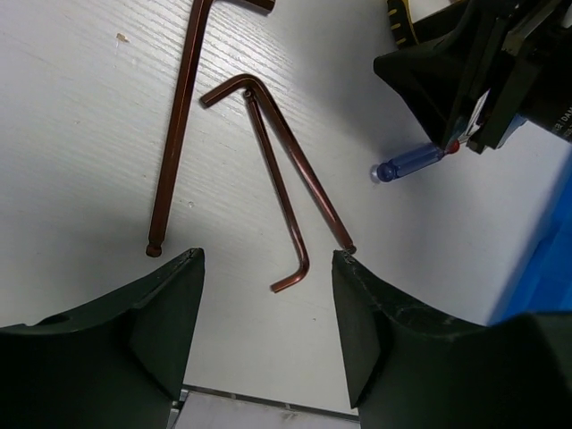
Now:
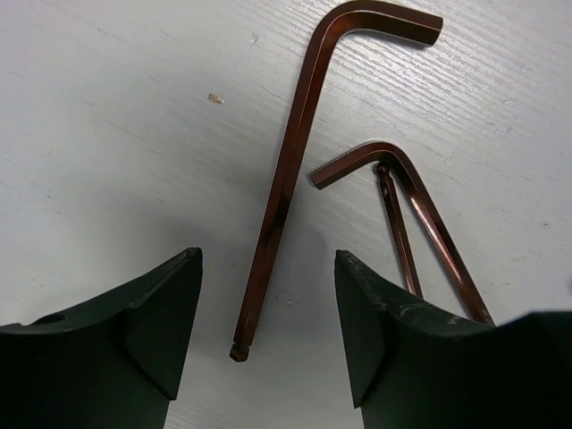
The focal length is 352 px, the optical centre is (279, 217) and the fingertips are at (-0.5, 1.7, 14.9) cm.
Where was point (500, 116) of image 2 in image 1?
[314, 63]
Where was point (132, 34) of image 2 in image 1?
out of view
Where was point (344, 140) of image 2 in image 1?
[221, 73]
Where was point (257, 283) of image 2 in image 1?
[166, 192]
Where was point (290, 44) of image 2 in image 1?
[179, 2]
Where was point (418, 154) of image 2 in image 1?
[270, 84]
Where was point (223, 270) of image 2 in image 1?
[135, 180]
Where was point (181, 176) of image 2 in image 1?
[94, 100]
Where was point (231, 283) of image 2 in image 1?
[143, 191]
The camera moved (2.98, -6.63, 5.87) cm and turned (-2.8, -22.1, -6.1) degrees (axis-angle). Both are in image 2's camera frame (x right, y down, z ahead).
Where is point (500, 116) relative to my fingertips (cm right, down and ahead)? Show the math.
Match in image 1: (314, 63)
Lens distortion: small
Without the rotation = (314, 63) rotated by (2.8, 22.1, 6.1) degrees = (488, 32)
Parallax in y = 32 − 116 = -84 px
Pixels from centre = 32 − 217 = -185 px
Depth = (focal length × move down − pixels from centre × move ahead) / parallax = (352 × (-6.63) − (-185) × 5.87) / (-84) = (-2333.76 − (-1085.95)) / (-84) = -1247.81 / (-84) = 14.9 cm
Right of the camera = (x − centre x) × depth / focal length = (500 − 279) × 14.9 / 352 = 9.4 cm
Down from the camera = (y − centre y) × depth / focal length = (116 − 217) × 14.9 / 352 = -4.3 cm
Offset = (right, down, depth) − fingertips = (9.4, -4.3, 14.9) − (-0.5, 1.7, 14.9) = (9.9, -6.0, 0.0) cm
Between the fingers? no
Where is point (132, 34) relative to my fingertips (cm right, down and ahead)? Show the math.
Match in image 1: out of view, so can't triangulate
Depth by eye ≈ 14.6 cm
Right of the camera ≈ -6.2 cm
Down from the camera ≈ -7.7 cm
Offset = (right, down, depth) − fingertips = (-6.2, -7.7, 14.6) − (-0.5, 1.7, 14.9) = (-5.7, -9.4, -0.3) cm
Between the fingers? no
